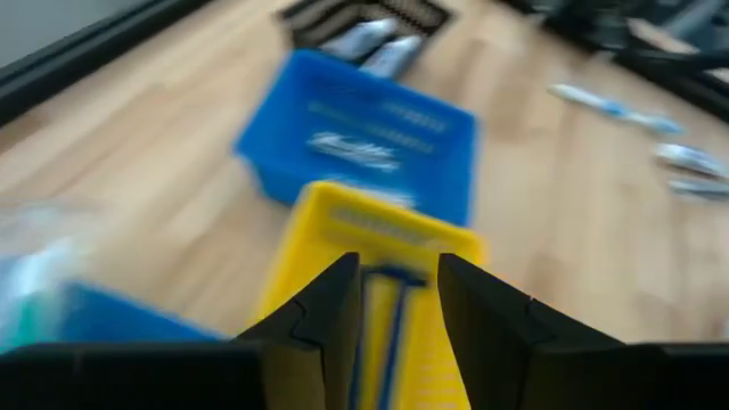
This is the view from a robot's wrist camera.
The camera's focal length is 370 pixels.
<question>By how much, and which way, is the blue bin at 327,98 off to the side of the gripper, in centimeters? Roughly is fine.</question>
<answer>4 centimeters to the left</answer>
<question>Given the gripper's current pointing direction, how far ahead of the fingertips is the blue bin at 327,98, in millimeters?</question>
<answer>219 millimeters</answer>
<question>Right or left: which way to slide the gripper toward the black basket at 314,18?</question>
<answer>left</answer>
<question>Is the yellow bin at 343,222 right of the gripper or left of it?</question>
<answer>left</answer>
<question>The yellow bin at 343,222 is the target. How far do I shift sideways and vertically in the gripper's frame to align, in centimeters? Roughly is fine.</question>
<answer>3 centimeters to the left / 4 centimeters down</answer>
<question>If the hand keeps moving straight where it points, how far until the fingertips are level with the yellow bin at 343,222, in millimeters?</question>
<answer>125 millimeters</answer>
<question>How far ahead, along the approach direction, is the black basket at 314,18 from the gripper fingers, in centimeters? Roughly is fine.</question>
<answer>28 centimeters</answer>
